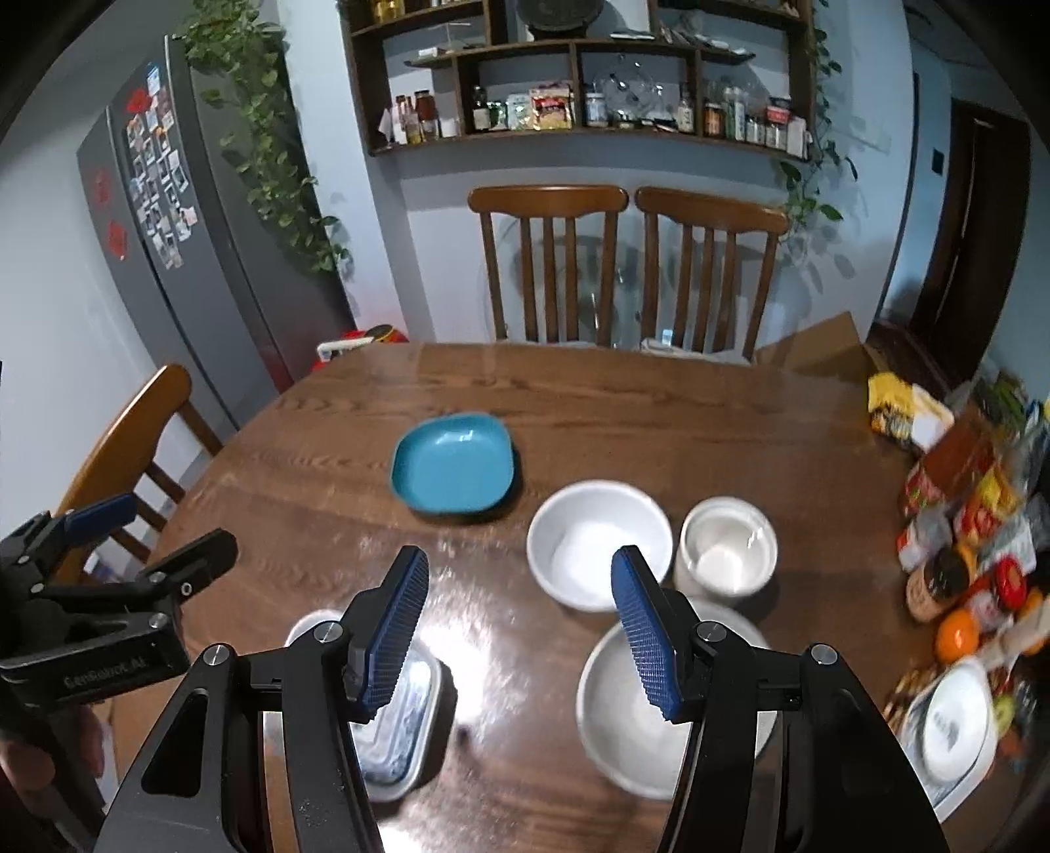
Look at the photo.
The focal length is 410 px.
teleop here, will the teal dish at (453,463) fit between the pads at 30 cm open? Yes.
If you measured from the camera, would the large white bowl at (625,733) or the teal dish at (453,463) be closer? The nearer one is the large white bowl.
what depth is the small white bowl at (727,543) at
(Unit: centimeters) 30.5 cm, roughly.
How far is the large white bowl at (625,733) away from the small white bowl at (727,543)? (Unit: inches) Roughly 6.9 in.
